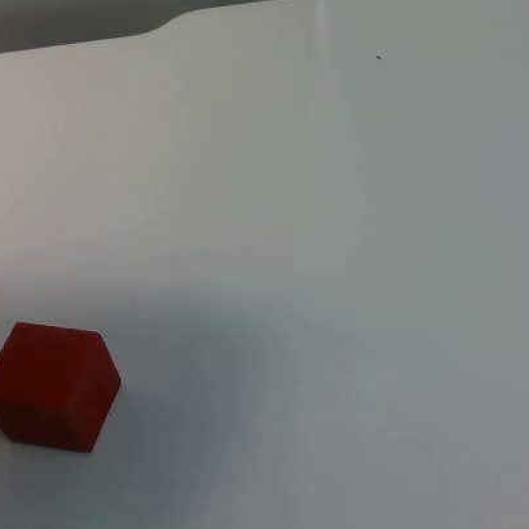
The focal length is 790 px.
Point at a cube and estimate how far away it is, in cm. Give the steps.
Pixel: (49, 386)
Edge pixels: (40, 446), (58, 326)
Size in pixels = √((58 - 40)² + (446 - 326)²) = 121 px
Actual size ≈ 6.5 cm
Depth = focal length × actual size / size in pixels = 790 × 6.5 / 121 = 42.4 cm
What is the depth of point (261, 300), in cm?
48.7
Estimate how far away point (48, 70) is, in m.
0.68
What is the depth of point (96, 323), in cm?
48.6
